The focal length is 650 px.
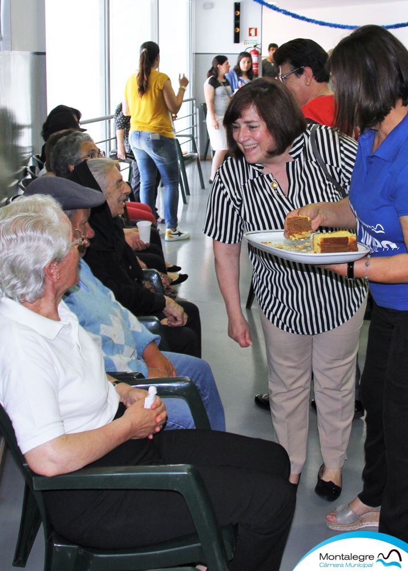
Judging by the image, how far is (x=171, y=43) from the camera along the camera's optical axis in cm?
1103

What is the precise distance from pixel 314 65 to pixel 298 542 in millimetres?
2127

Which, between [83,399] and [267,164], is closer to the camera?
[83,399]

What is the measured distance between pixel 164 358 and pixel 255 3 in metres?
10.6

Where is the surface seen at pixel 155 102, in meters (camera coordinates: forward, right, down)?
(5.88, -0.44, -1.66)

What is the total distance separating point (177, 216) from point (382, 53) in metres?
5.31

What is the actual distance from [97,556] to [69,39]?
19.9ft

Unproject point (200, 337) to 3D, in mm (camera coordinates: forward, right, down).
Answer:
(3150, -17, 254)

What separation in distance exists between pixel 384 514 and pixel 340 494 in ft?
2.23

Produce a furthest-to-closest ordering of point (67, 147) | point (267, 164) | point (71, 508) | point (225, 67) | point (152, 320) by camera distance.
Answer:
point (225, 67), point (67, 147), point (152, 320), point (267, 164), point (71, 508)

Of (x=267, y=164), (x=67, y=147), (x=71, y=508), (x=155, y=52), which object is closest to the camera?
(x=71, y=508)

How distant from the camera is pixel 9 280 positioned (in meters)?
1.52

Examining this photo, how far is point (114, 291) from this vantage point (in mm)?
2721

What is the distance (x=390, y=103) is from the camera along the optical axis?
1.54 meters

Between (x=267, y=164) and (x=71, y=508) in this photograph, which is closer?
(x=71, y=508)

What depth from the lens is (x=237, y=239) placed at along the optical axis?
2270 mm

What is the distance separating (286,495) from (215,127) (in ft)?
23.0

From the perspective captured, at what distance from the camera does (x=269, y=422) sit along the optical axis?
2.95m

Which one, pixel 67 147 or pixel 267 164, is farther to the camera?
pixel 67 147

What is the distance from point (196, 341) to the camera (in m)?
2.93

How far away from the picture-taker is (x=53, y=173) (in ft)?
10.9

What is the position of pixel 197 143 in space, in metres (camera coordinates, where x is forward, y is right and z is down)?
(11.77, -0.12, -2.57)

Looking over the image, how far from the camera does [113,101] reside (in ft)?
27.0
